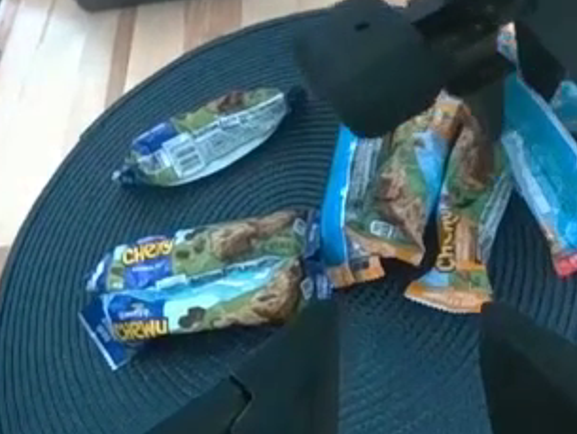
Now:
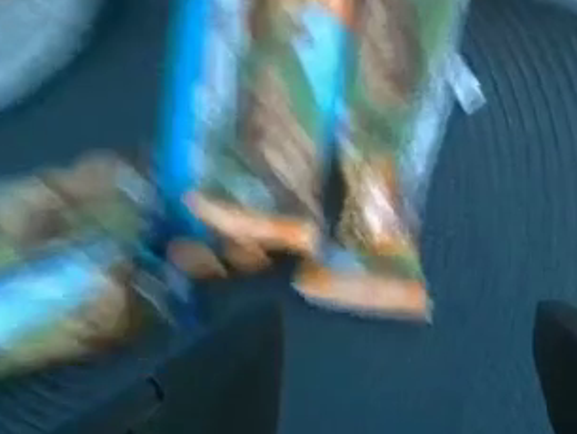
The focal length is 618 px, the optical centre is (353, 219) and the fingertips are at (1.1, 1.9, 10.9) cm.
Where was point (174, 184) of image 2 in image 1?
[328, 229]
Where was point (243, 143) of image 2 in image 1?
[378, 203]
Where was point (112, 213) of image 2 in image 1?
[287, 240]
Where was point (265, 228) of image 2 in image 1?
[390, 251]
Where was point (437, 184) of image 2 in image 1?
[502, 243]
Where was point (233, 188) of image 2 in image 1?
[370, 227]
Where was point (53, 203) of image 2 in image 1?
[249, 233]
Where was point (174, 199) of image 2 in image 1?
[327, 238]
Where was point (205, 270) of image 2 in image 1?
[342, 278]
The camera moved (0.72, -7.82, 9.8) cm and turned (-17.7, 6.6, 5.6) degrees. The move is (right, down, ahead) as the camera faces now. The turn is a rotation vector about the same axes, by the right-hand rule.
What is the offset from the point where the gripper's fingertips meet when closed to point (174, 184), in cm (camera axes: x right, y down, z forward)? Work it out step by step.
Match in image 1: (328, 229)
Lens distortion: small
Corrected for the turn = (328, 229) rotated by (17.7, -6.6, -5.6) degrees = (244, 38)
Disparity in y = 38 − 184 = -146 px
Pixels from centre = 38 − 219 = -181 px
Depth = (focal length × move down − pixels from centre × move ahead) ÷ disparity = (618 × (-7.82) − (-181) × 9.8) ÷ (-146) = (-4832.76 − (-1773.8)) ÷ (-146) = -3058.96 ÷ (-146) = 21.0 cm
Right of the camera = (x − centre x) × depth ÷ focal length = (174 − 353) × 21.0 ÷ 618 = -6.1 cm
Down from the camera = (y − centre y) × depth ÷ focal length = (184 − 219) × 21.0 ÷ 618 = -1.2 cm
Offset = (right, down, depth) − fingertips = (-6.1, -1.2, 21.0) − (1.1, 1.9, 10.9) = (-7.2, -3.1, 10.1) cm
Is that point where the fingertips would close? no
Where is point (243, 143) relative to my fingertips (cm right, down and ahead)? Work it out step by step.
Match in image 1: (378, 203)
Lens distortion: small
Corrected for the turn = (378, 203) rotated by (17.7, -6.6, -5.6) degrees = (294, 5)
Disparity in y = 5 − 143 = -138 px
Pixels from centre = 5 − 219 = -214 px
Depth = (focal length × move down − pixels from centre × move ahead) ÷ disparity = (618 × (-7.82) − (-214) × 9.8) ÷ (-138) = (-4832.76 − (-2097.2)) ÷ (-138) = -2735.56 ÷ (-138) = 19.8 cm
Right of the camera = (x − centre x) × depth ÷ focal length = (243 − 353) × 19.8 ÷ 618 = -3.5 cm
Down from the camera = (y − centre y) × depth ÷ focal length = (143 − 219) × 19.8 ÷ 618 = -2.4 cm
Offset = (right, down, depth) − fingertips = (-3.5, -2.4, 19.8) − (1.1, 1.9, 10.9) = (-4.6, -4.3, 8.9) cm
Is that point where the fingertips would close? no
